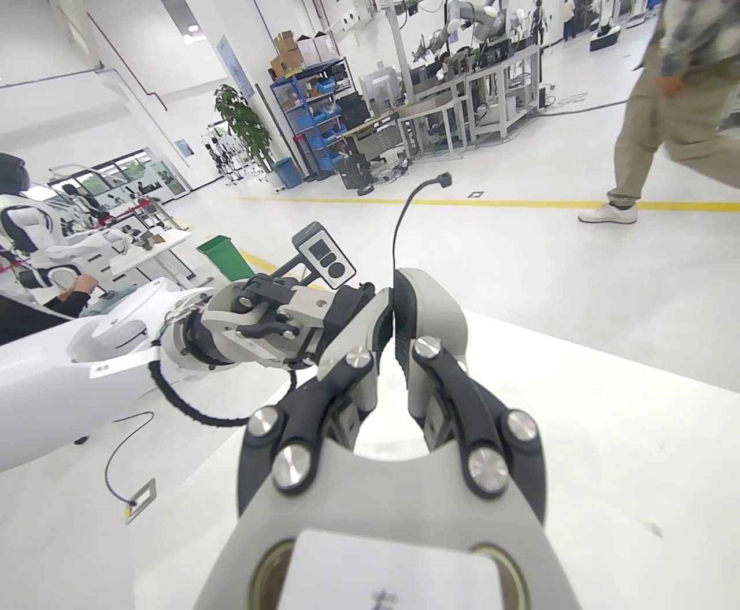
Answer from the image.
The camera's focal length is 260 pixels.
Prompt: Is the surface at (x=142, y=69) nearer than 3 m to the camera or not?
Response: no

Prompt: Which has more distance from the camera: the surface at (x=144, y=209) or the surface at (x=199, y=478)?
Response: the surface at (x=144, y=209)

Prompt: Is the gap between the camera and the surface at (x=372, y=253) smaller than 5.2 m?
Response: yes

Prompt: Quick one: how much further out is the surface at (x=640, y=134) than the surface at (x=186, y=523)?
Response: 0.89 m

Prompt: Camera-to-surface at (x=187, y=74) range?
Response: 5.40 m

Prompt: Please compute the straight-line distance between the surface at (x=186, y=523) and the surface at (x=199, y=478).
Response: 0.06 m

